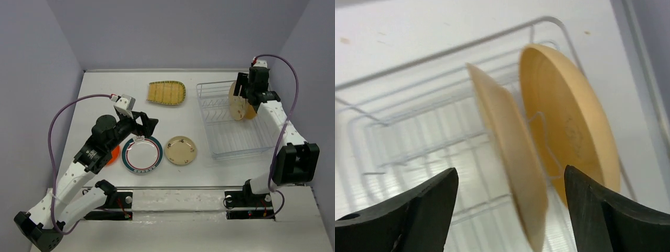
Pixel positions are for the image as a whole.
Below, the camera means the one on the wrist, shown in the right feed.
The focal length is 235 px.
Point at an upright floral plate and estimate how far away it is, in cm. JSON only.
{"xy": [506, 152], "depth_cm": 15.1}
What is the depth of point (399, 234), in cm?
7.9
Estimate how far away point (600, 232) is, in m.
0.09
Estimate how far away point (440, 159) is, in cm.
35.2
